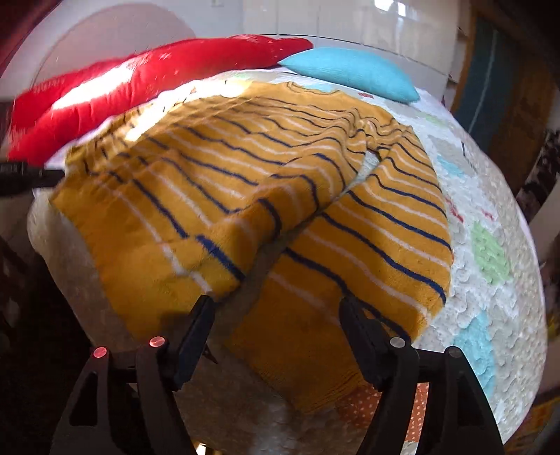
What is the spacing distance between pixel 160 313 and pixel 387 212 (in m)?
0.18

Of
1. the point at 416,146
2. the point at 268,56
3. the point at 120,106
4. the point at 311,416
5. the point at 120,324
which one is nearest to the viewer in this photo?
the point at 311,416

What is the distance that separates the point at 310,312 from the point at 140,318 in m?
0.10

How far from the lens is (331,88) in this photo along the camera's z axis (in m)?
0.45

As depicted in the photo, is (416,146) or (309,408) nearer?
(309,408)

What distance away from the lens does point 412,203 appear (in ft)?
0.56

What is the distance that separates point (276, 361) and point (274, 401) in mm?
28

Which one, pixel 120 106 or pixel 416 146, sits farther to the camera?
pixel 120 106

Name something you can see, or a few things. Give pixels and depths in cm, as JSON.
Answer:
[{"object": "sweater", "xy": [217, 182], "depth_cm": 18.7}]

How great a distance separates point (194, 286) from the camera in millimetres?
120

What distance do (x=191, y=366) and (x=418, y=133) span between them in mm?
478

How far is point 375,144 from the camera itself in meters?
0.24

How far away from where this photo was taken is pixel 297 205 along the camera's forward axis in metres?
0.16

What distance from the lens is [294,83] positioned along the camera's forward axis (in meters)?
0.44

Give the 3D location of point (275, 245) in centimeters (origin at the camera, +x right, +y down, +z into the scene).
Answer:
(-0.1, 0.3, 15.9)

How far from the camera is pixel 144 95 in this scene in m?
0.43

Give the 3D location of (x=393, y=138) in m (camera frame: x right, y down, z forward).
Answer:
(0.169, -0.148, 0.253)

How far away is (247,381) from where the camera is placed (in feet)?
0.35
